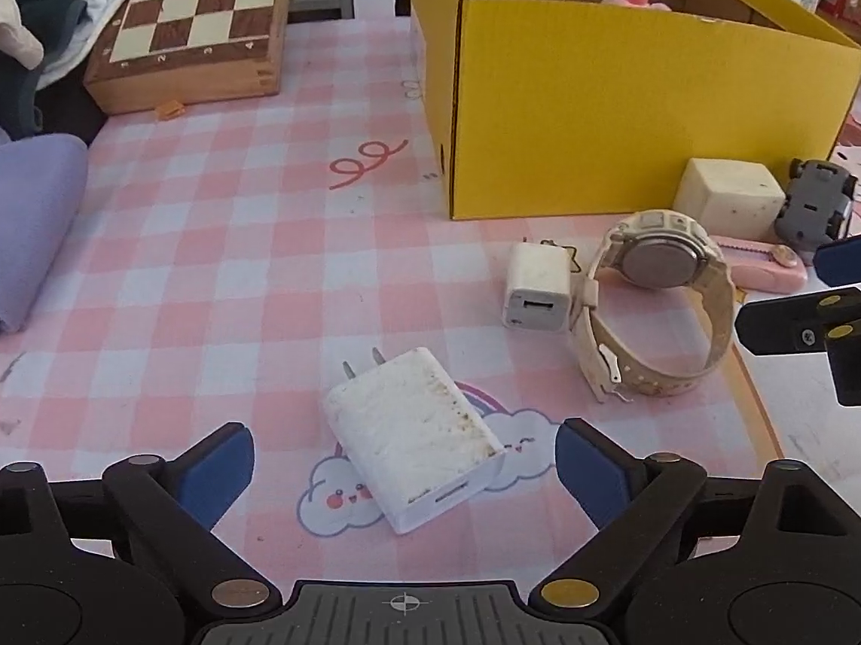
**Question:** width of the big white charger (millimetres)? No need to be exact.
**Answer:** About 44 millimeters

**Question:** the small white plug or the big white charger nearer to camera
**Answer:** The big white charger

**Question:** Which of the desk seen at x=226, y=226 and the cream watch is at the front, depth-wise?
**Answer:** The cream watch

